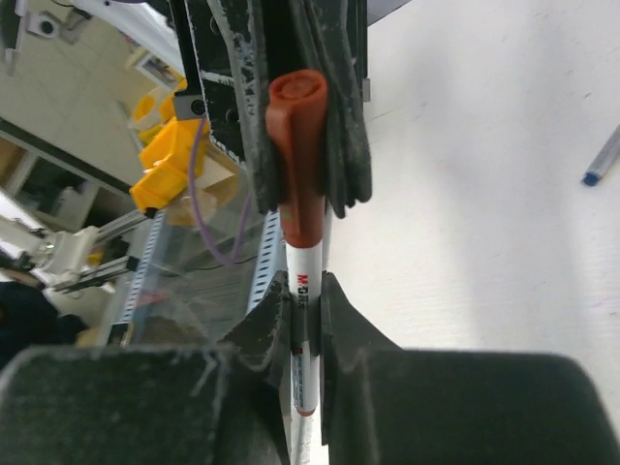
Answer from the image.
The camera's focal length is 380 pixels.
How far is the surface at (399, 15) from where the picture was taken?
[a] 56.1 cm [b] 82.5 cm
[a] 56.1 cm
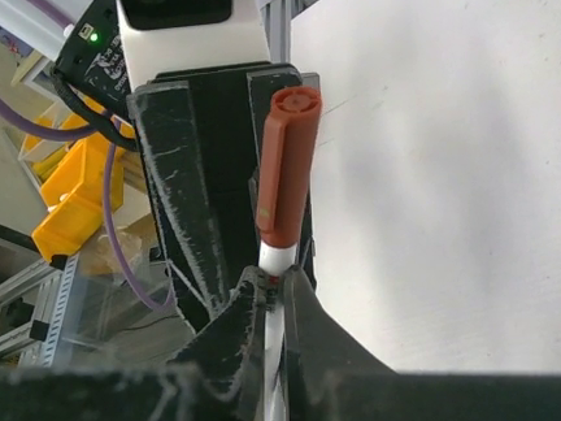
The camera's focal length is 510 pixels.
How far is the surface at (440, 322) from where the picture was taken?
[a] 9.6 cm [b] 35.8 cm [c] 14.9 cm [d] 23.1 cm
[b] 35.8 cm
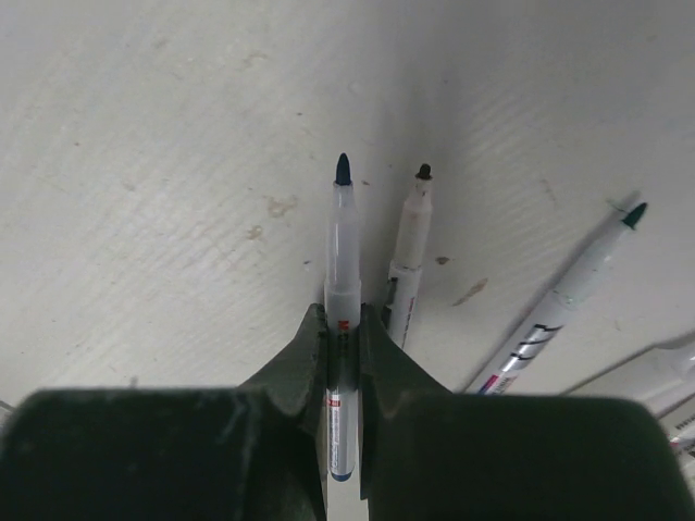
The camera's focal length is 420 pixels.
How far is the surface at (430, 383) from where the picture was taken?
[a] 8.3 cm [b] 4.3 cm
[a] 8.3 cm
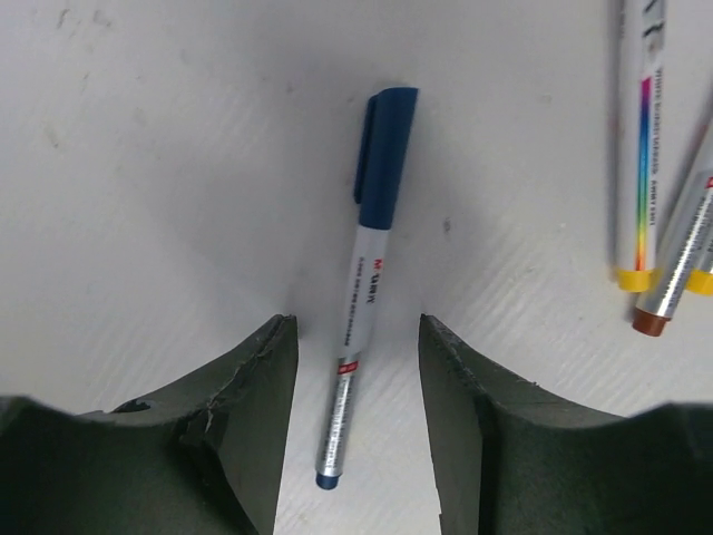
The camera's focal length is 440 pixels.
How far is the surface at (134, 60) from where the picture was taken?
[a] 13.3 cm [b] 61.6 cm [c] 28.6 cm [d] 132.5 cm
[a] 13.3 cm
